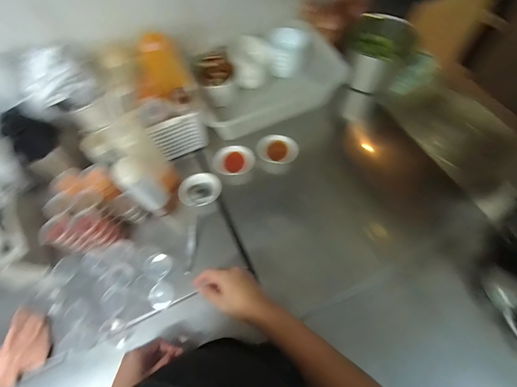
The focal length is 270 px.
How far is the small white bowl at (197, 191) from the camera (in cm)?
66.0
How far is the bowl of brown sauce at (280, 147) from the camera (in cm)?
69.7
